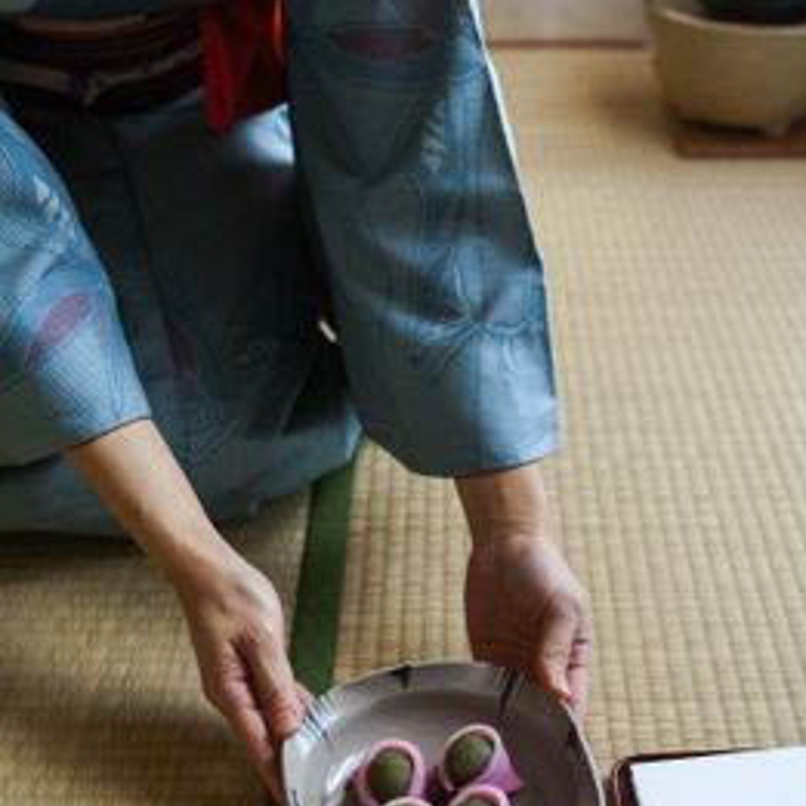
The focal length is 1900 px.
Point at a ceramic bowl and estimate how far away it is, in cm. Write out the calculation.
Location: (430, 730)
Endpoints: (285, 776), (597, 776)
Span in the image = 597 − 285 = 312 px
Real span ≈ 21.9 cm
Distance = focal length × real span / span in the image = 1900 × 21.9 / 312 = 133.4 cm
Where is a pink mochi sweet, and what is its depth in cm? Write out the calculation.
Location: (477, 761)
Endpoints: (443, 751), (520, 776)
Span in the image = √((520 − 443)² + (776 − 751)²) = 81 px
Real span ≈ 5.5 cm
Distance = focal length × real span / span in the image = 1900 × 5.5 / 81 = 129.0 cm
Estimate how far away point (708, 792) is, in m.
1.338
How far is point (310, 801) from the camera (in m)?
1.305
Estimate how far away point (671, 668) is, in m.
1.487
